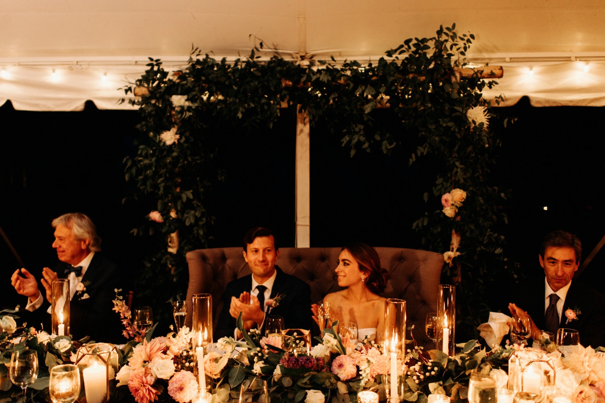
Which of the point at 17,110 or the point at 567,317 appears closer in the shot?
the point at 567,317

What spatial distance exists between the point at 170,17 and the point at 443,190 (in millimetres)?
2276

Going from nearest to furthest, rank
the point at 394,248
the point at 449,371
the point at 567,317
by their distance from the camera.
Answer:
the point at 449,371, the point at 567,317, the point at 394,248

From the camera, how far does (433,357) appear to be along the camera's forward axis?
156 cm

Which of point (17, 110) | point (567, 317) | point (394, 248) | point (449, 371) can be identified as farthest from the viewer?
point (17, 110)

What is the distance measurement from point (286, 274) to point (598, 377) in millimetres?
1997

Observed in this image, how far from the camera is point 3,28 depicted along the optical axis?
3.07m

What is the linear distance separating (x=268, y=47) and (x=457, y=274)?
7.38ft

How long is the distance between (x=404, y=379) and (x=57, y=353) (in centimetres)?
126

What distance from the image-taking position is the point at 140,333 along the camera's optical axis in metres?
1.97

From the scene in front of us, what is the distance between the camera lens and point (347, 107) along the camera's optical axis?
11.5ft

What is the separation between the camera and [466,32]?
324 cm

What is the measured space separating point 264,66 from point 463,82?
1.50 metres

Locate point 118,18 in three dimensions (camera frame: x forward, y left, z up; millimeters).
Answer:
(2904, 1160, 1152)

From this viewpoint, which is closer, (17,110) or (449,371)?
(449,371)

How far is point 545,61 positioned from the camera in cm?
353

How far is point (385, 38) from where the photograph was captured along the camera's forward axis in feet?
10.8

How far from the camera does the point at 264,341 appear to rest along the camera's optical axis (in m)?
1.67

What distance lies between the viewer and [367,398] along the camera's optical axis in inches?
52.5

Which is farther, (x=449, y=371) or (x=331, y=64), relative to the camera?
(x=331, y=64)

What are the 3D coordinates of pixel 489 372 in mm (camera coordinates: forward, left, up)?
(1509, -611, -561)

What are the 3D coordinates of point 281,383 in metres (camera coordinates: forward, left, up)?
(1.50, 0.07, -0.59)

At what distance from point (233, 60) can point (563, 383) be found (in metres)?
3.11
